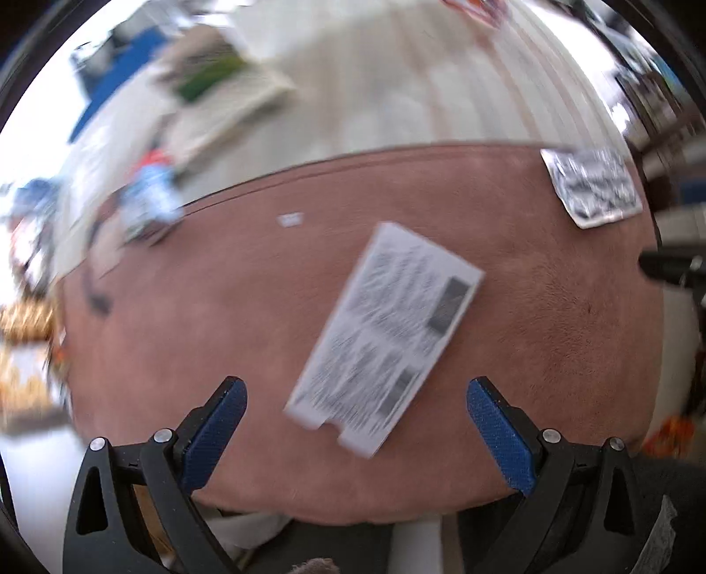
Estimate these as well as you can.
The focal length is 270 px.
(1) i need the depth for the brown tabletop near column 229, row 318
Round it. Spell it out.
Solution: twenty centimetres
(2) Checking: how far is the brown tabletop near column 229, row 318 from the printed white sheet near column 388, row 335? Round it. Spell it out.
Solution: twelve centimetres
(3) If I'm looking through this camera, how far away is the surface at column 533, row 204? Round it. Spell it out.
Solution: fifteen centimetres
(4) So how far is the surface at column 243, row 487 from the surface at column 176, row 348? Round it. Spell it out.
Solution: fifteen centimetres
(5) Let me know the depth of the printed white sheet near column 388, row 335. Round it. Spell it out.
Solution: seventeen centimetres
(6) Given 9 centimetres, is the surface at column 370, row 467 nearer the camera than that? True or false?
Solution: false
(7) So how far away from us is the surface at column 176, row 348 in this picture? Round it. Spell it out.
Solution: twenty-one centimetres
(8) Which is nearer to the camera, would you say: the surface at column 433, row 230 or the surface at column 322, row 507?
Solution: the surface at column 433, row 230
